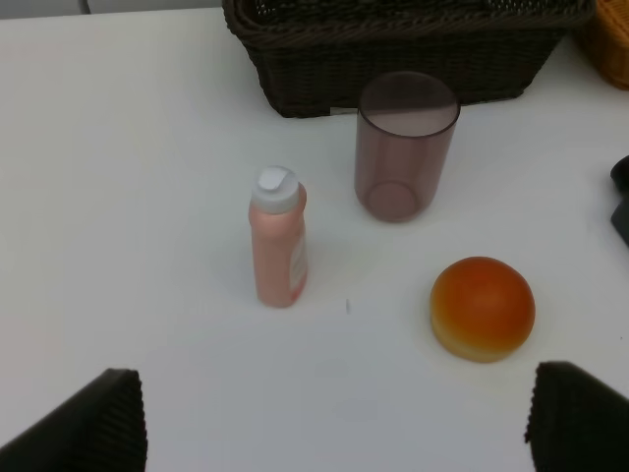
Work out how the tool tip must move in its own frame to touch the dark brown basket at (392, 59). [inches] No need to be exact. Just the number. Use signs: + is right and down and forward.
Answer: 2, -1, 16
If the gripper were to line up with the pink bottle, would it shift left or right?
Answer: left
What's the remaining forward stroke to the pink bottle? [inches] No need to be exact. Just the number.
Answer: 9
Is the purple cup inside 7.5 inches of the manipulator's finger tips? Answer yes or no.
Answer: No
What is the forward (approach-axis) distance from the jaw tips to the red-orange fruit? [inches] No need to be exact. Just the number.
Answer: 9
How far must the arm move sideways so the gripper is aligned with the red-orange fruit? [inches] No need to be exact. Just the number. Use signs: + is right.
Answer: 4
